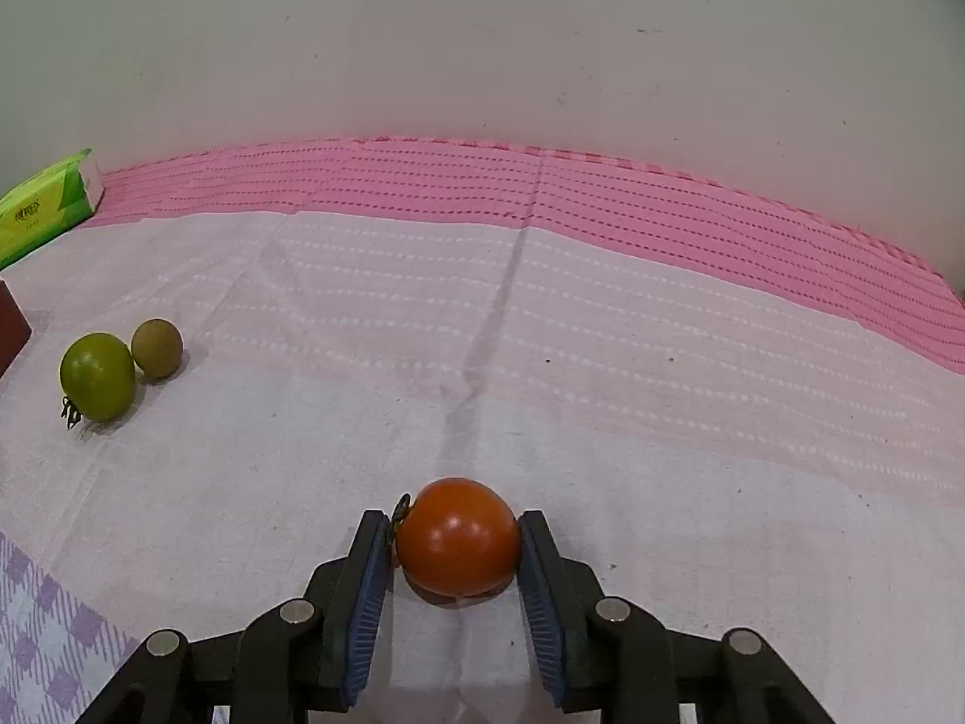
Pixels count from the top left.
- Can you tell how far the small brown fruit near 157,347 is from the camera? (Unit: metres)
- 0.157 metres, roughly.
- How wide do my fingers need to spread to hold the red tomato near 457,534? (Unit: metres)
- About 0.030 metres across.
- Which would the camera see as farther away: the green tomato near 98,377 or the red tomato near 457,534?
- The green tomato is more distant.
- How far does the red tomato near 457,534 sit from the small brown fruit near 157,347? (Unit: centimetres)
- About 14.3 centimetres apart.
